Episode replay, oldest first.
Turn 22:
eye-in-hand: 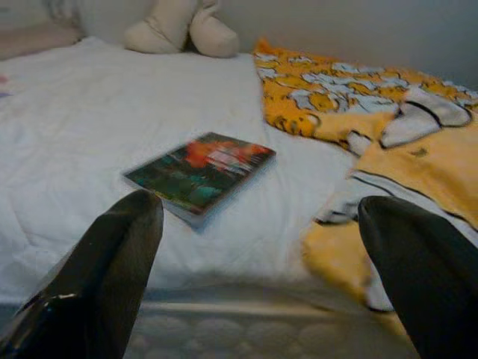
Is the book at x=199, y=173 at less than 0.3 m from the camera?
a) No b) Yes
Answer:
a)
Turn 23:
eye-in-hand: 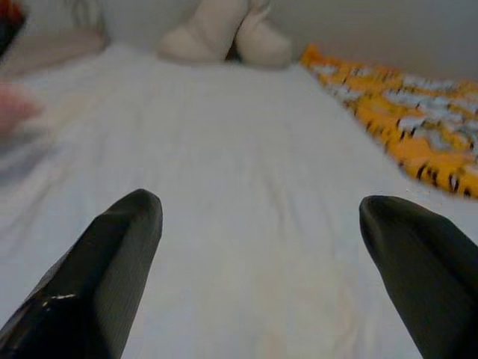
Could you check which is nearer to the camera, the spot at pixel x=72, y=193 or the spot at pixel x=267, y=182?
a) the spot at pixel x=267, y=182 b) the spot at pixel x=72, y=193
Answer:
b)
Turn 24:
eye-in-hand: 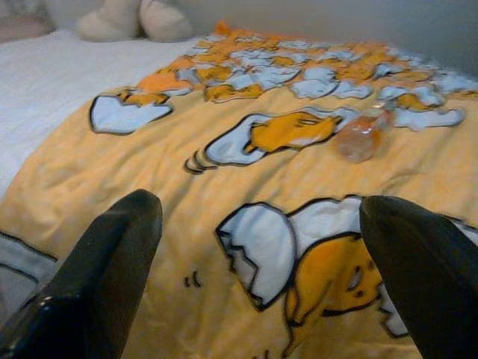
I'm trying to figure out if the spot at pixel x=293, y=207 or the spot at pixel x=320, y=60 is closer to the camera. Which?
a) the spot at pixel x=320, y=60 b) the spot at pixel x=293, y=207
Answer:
b)
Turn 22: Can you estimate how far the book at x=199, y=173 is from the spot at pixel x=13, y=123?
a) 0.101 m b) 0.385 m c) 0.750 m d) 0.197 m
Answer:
b)
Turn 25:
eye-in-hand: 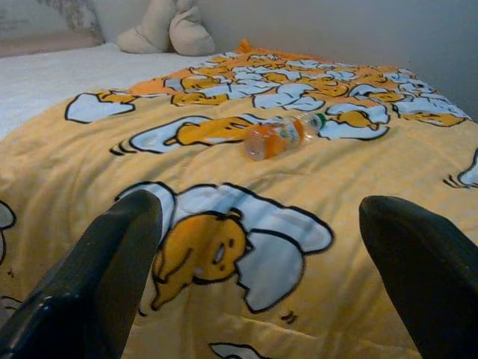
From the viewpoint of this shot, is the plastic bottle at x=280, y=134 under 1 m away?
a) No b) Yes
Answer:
b)
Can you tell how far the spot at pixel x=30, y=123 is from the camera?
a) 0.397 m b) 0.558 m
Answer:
b)
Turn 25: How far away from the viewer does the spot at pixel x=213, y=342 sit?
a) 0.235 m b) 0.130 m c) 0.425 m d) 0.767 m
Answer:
c)
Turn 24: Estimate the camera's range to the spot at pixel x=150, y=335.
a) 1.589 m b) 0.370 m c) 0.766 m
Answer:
b)
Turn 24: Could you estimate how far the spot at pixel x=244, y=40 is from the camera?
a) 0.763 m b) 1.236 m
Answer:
b)
